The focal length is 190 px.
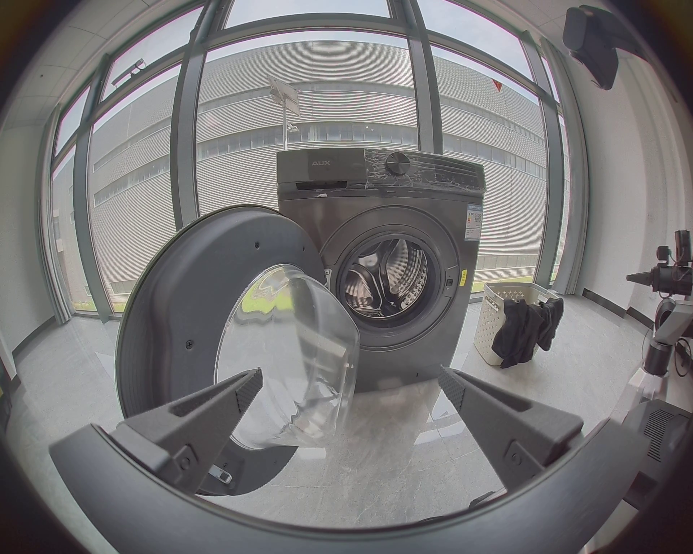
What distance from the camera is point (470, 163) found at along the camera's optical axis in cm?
42.6

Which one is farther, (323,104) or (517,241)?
(517,241)

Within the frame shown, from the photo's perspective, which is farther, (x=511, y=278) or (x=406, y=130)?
(x=511, y=278)

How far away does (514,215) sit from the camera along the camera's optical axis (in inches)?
46.78

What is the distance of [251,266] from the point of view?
19.7 cm

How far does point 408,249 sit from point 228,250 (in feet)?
1.503

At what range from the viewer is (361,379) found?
0.638m

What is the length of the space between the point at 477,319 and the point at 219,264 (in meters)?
1.420

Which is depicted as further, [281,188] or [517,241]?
[517,241]

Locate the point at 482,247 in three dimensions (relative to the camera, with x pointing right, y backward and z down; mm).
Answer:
(1058, -1252, -229)

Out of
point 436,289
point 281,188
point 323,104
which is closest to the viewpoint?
point 281,188

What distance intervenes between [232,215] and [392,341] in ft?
1.858

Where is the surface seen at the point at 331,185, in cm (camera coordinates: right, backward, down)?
(-3.5, -41.4, -21.5)

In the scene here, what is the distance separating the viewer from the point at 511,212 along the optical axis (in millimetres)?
1175

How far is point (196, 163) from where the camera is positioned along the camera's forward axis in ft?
2.830

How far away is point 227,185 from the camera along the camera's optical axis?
94.7 centimetres

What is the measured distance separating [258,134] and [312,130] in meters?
0.315

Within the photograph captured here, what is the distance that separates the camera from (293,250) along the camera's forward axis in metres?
0.292

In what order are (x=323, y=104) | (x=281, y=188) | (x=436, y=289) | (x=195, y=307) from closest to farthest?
1. (x=195, y=307)
2. (x=281, y=188)
3. (x=436, y=289)
4. (x=323, y=104)

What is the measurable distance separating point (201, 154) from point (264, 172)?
1.516 feet

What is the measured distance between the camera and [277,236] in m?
0.243

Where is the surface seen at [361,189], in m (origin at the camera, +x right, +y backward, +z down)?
(0.036, -0.422, -0.207)

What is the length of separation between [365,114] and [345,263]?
99.8 cm
